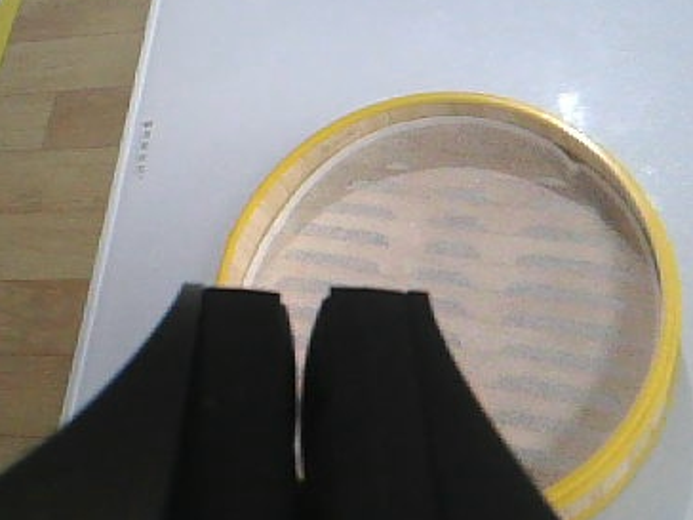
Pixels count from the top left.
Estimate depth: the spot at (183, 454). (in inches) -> 3 in
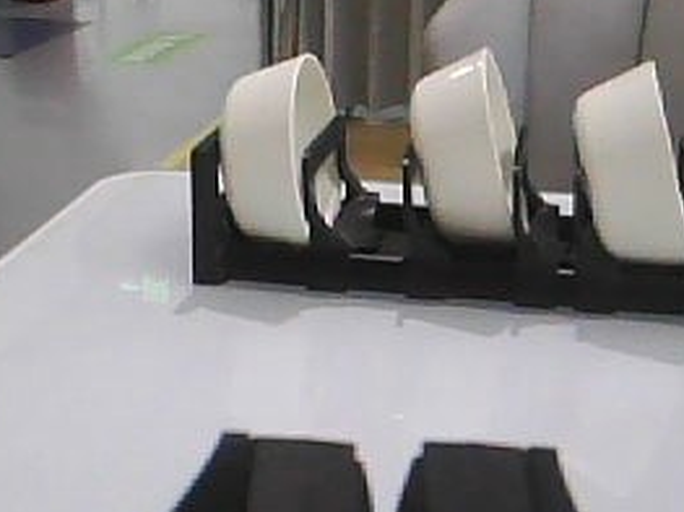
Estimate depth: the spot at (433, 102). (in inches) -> 28 in
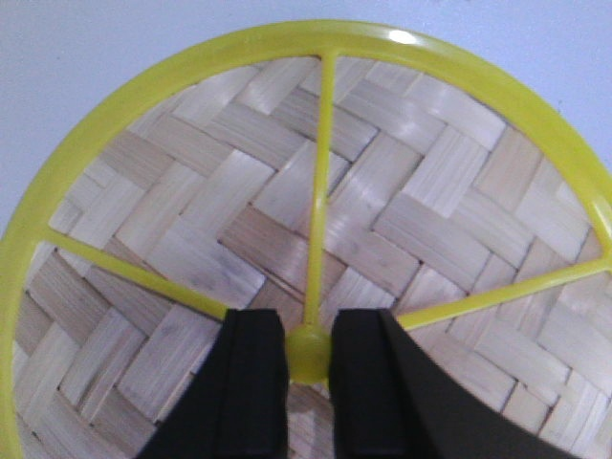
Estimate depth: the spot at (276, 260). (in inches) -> 5 in
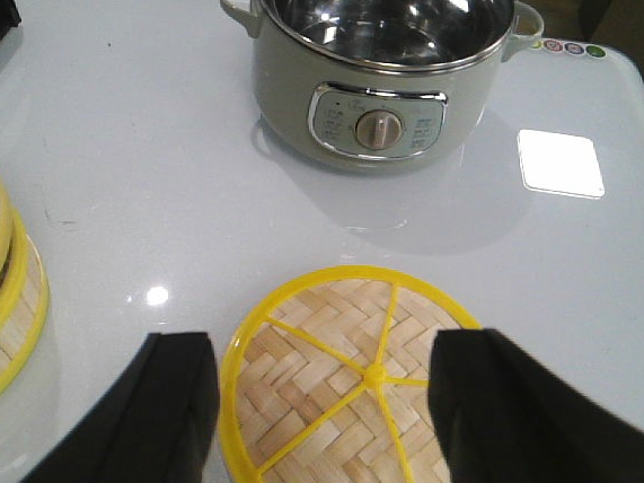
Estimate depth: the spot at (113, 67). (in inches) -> 25 in
